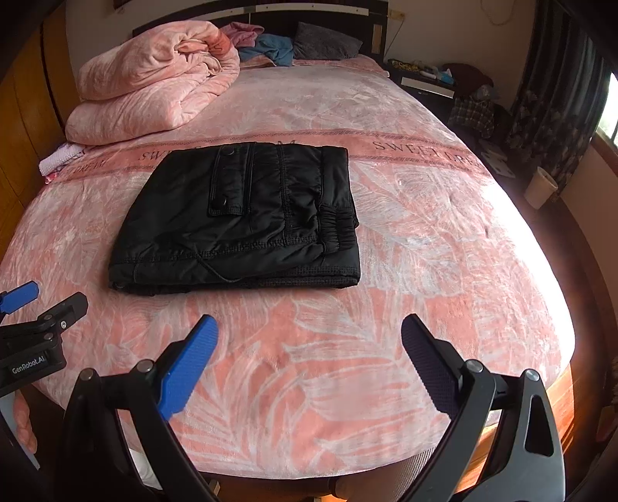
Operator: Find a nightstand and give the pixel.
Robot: 429,83
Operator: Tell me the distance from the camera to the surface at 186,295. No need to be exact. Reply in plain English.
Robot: 274 mm, roughly.
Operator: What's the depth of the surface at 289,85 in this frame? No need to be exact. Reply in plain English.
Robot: Around 765 mm.
